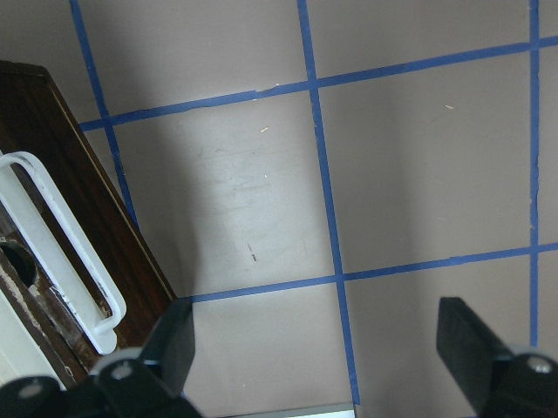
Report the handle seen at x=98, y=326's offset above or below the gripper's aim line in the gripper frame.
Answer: Down 0.100 m.
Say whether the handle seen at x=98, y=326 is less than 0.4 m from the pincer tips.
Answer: Yes.
